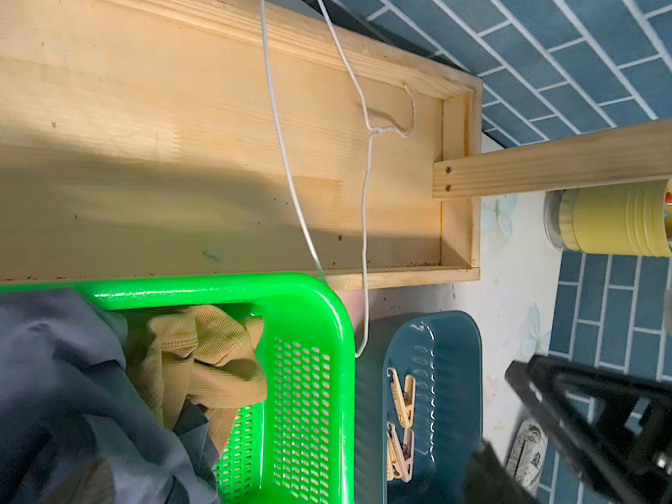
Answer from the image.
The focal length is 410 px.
The vertical component of the green basket located at <284, 467>'s offset from the gripper axis, in the wrist image, is 265 millimetres down.
Straight-line range from the fingertips to the clothespin located at <401, 394>: 443 millimetres.
The fingertips would draw level with the green basket located at <284, 467> after a forward move of 181 millimetres.
